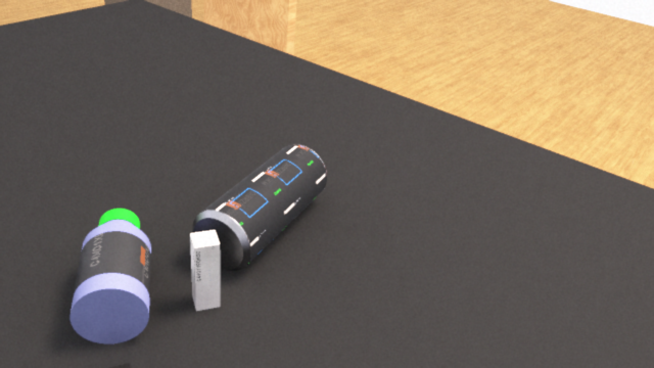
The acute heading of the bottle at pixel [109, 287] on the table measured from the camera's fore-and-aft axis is 16°.
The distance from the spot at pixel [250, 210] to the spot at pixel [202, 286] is 6.9 centimetres.
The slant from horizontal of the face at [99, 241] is 21°.
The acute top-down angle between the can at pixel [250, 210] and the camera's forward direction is 24°.
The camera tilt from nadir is 58°.
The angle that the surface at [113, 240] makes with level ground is 3°.
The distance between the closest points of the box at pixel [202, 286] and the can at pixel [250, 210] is 2.1 centimetres.
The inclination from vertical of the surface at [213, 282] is 0°.
